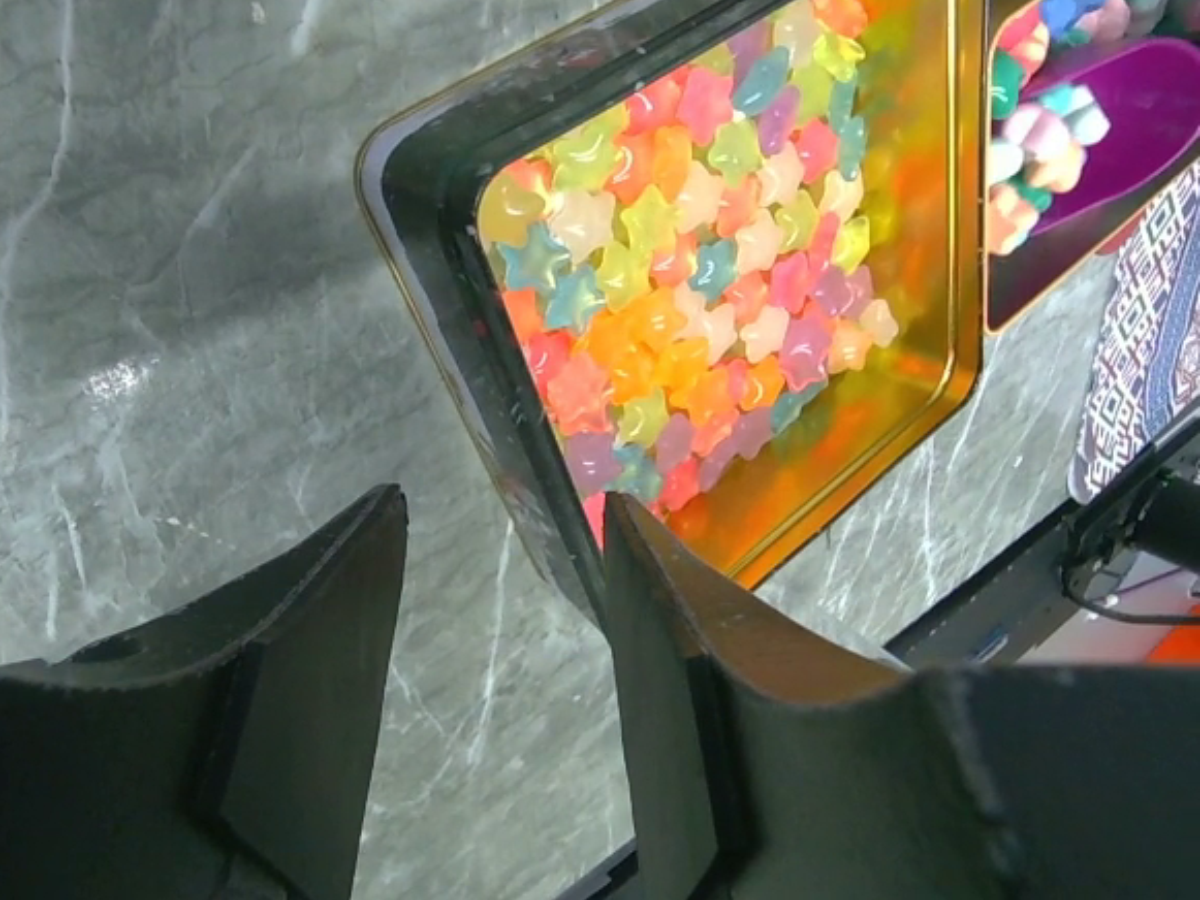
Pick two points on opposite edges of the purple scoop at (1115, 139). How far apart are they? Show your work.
True size ~ 5.9 cm
Endpoints: (1109, 46), (1120, 195)
Size in the image = sqrt((1120 - 1109)**2 + (195 - 46)**2) = 149 px
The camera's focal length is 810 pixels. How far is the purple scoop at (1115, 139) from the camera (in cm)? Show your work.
Depth = focal length * true size / size in the image = 810 * 5.9 / 149 = 32.1 cm
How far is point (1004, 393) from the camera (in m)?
0.437
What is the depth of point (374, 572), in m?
0.121
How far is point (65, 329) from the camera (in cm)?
17.2
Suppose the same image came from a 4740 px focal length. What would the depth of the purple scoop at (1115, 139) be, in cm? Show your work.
Depth = focal length * true size / size in the image = 4740 * 5.9 / 149 = 187.7 cm
